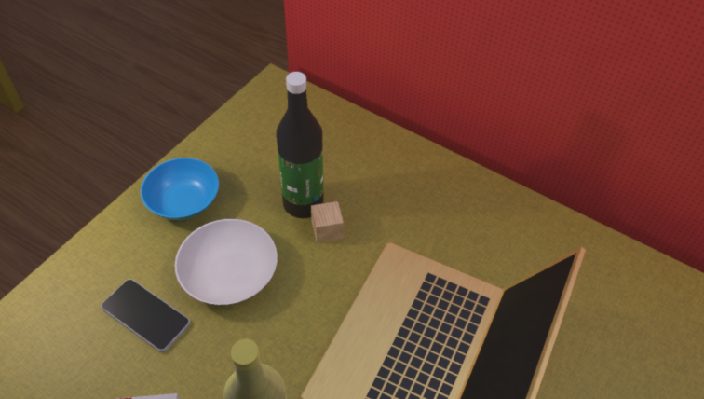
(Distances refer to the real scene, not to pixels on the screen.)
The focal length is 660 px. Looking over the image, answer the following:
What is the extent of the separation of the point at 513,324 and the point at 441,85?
535 millimetres

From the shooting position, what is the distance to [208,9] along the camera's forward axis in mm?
2685

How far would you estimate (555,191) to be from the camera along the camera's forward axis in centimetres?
133.8

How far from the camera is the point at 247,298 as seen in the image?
1.07m

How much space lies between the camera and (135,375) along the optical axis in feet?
3.34

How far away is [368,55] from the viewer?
1386mm

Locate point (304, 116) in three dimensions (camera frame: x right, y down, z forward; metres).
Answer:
(-0.074, -0.130, 1.041)

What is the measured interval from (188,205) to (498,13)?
64.4cm

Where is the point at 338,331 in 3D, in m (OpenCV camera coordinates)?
(-0.022, 0.210, 1.059)

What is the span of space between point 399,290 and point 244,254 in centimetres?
27.7

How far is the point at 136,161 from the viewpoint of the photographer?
218.0cm

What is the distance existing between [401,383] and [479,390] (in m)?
0.12

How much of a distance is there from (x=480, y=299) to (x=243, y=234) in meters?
0.42

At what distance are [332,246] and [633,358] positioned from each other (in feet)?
1.72

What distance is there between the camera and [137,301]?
1.09 metres

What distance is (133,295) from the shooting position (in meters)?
1.09

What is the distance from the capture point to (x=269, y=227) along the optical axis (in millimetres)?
1195

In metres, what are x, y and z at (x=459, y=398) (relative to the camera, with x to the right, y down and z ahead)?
(0.160, 0.297, 0.990)
